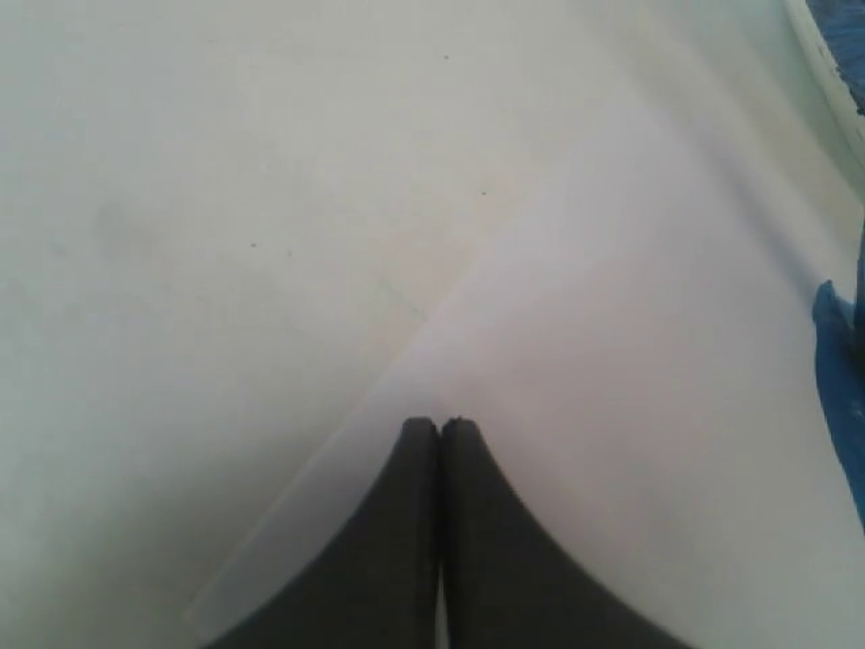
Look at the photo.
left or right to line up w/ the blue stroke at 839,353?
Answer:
right
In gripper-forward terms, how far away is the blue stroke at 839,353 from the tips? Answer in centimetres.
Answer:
6.2
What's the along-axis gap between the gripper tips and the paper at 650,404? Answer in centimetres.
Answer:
2.8
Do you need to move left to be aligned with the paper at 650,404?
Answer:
No.
